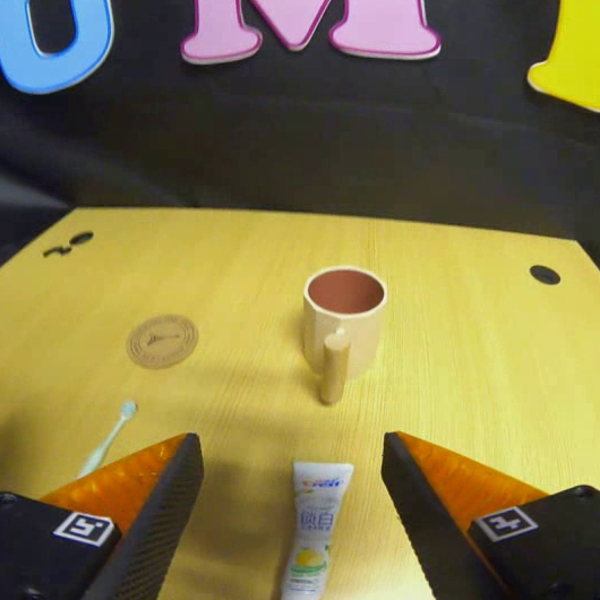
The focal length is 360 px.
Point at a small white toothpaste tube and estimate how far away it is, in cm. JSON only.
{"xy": [323, 478], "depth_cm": 25.3}
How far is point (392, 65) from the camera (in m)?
0.406
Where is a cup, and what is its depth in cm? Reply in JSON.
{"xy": [343, 288], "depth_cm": 36.4}
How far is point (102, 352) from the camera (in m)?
0.397
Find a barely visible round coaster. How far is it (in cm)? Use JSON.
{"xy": [162, 339], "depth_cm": 41.7}
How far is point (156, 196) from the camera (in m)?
0.681
